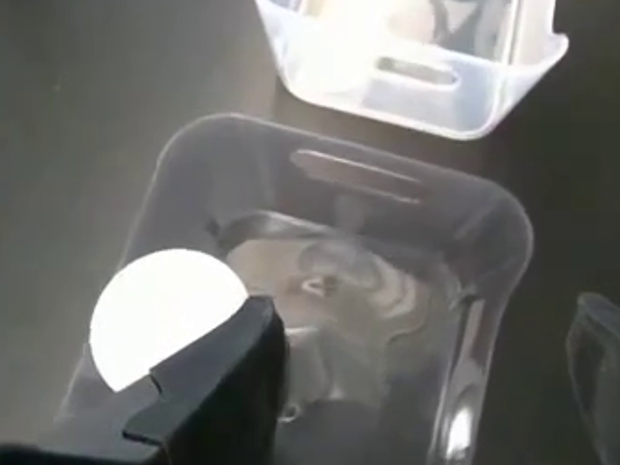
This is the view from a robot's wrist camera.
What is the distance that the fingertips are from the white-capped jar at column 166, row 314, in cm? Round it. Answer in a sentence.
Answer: Measured at the fingertips, my distance to the white-capped jar at column 166, row 314 is 9 centimeters.
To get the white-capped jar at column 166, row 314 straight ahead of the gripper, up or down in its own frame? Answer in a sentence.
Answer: In the gripper frame, the vertical direction toward the white-capped jar at column 166, row 314 is down.
